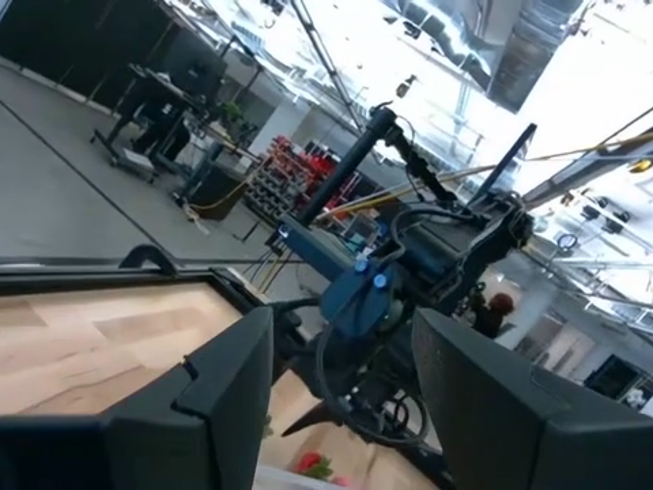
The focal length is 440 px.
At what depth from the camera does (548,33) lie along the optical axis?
10.281 feet

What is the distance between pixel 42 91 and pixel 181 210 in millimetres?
2045

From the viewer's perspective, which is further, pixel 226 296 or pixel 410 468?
pixel 226 296

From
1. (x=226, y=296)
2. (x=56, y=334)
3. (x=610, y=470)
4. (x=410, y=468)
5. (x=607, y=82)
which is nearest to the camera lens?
(x=610, y=470)

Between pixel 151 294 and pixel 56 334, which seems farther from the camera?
pixel 151 294

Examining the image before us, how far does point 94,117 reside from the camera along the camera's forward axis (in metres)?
4.646

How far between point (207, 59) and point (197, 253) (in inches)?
88.76

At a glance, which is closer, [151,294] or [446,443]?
[446,443]

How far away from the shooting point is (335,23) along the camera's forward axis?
172.55 inches

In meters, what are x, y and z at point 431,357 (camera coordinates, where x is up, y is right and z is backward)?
(-0.024, 0.022, -0.094)

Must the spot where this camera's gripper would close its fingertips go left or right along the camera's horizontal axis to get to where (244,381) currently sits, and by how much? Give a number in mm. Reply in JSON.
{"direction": "left", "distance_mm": 19}

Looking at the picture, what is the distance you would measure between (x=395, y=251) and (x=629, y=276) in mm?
5236

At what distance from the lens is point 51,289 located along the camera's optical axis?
1.630 feet

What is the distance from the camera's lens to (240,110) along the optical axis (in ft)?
14.709

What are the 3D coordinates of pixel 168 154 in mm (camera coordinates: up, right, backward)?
(834, -1466, -3996)

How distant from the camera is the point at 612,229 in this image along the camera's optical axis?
458.3 centimetres

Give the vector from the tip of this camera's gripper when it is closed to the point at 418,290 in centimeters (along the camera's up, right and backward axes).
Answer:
(-2.4, 8.2, -31.6)

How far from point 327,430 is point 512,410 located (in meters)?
0.642

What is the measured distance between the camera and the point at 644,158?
140.32 inches

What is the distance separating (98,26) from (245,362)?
16.506 feet

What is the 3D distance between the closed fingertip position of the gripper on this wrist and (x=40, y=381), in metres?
0.388

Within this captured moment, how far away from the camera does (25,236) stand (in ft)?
7.049

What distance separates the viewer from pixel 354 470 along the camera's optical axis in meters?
0.609

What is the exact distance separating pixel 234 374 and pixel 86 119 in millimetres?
5190

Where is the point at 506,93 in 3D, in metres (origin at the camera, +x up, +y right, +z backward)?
(1.343, 1.590, -3.976)

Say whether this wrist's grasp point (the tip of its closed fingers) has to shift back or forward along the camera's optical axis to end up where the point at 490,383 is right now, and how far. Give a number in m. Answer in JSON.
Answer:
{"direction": "back", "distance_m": 0.039}

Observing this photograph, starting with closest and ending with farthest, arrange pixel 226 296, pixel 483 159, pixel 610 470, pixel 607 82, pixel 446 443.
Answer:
pixel 610 470 → pixel 446 443 → pixel 226 296 → pixel 607 82 → pixel 483 159
